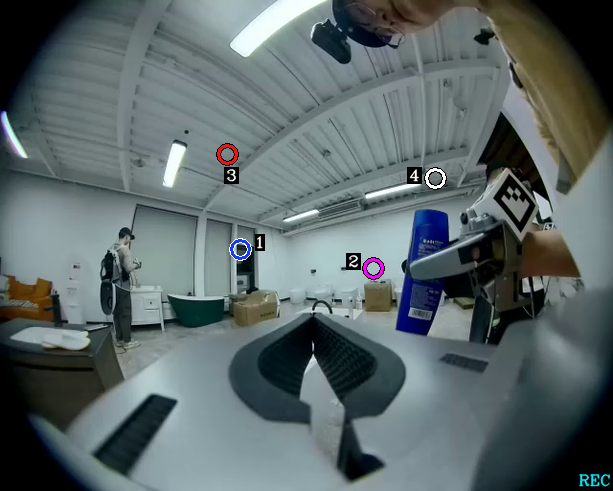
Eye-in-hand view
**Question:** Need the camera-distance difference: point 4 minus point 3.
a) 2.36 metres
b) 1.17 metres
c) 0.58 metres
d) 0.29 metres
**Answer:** c

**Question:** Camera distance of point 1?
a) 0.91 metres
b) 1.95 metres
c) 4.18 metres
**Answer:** c

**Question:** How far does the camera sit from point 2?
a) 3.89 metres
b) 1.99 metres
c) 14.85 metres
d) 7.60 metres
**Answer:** a

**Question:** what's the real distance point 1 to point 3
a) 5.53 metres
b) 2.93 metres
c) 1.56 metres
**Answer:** b

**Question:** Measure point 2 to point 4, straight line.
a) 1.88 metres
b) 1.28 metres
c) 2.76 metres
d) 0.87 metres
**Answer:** c

